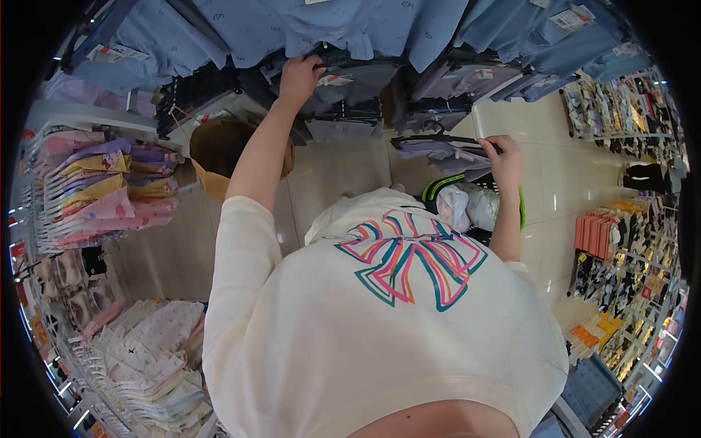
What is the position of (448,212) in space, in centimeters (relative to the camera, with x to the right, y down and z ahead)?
(41.4, -6.6, 91.4)

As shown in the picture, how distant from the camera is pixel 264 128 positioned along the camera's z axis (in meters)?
0.290

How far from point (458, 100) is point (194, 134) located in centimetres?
92.3

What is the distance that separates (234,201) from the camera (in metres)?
0.240

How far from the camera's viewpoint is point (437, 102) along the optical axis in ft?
2.355

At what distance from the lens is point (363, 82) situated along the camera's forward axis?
1.554ft

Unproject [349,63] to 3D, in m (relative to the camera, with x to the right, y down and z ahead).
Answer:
(-0.009, -0.333, 0.365)

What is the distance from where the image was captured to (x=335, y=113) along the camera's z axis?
79.8 centimetres

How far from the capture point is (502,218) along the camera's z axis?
13.48 inches

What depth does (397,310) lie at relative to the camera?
0.553ft

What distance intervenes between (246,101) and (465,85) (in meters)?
0.614

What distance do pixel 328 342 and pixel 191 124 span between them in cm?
57.2

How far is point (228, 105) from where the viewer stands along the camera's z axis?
1.357ft

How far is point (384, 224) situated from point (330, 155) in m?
0.992

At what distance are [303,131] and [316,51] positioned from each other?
682 millimetres

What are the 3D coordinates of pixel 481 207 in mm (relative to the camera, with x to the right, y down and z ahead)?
(592, -91, 912)

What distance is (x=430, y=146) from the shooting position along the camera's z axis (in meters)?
0.483
